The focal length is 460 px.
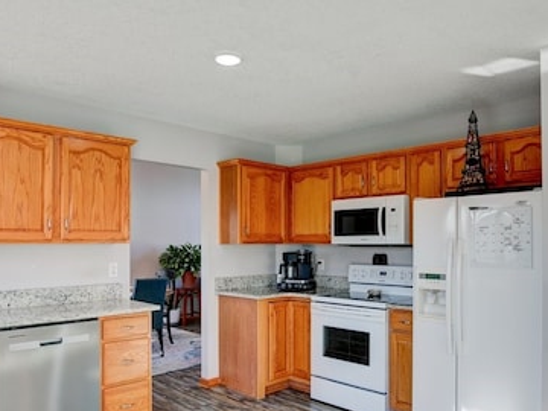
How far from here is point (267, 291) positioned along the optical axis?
4624 millimetres

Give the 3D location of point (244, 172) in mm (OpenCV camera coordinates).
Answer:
(-288, -307, 4592)

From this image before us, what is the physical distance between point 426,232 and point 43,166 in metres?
2.77

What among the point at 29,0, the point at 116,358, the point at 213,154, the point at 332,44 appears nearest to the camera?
the point at 29,0

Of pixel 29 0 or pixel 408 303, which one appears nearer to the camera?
pixel 29 0

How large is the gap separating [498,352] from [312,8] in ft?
7.57

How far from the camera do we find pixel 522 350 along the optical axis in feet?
8.80

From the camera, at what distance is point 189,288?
786cm

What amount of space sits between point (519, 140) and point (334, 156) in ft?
6.65

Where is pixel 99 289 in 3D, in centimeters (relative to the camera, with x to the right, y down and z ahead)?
(-145, 71, 379)

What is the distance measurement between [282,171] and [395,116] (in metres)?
1.32

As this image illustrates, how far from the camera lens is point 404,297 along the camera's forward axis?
4036 millimetres

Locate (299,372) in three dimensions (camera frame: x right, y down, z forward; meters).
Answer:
(0.25, 1.63, 4.30)

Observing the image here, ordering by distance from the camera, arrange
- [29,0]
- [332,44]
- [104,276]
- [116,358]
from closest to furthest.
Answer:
[29,0], [332,44], [116,358], [104,276]

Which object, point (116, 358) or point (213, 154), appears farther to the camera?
point (213, 154)

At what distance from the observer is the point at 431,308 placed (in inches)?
127

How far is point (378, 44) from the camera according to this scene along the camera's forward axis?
270cm

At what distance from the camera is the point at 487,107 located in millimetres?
3779

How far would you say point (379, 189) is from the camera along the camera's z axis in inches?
162

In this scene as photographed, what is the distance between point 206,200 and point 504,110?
2801 millimetres

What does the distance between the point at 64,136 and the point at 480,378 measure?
11.0 feet

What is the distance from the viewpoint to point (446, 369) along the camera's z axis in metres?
3.06

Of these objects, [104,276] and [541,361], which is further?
[104,276]
